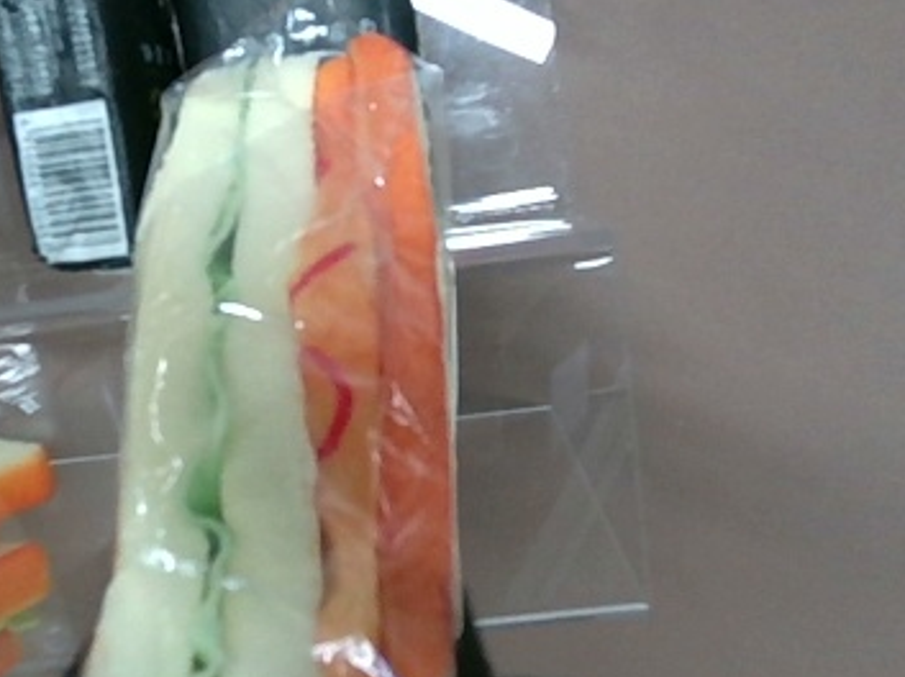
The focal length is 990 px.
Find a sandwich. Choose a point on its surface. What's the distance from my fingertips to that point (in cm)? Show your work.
Where the fingertips would meet: pixel (300, 623), depth ≈ 15.5 cm
Sandwich: pixel (267, 668), depth ≈ 11.4 cm
Forward = object depth - fingertip depth = 11.4 - 15.5 = -4.1 cm
Right of the fingertips ≈ -0.1 cm
Down from the fingertips ≈ -0.9 cm
Total distance = √(forward² + right² + down²) = √((-4.1)² + (-0.1)² + (-0.9)²) = 4.2 cm
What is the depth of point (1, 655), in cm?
19.1
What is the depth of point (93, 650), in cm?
11.8
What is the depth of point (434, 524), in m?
0.123
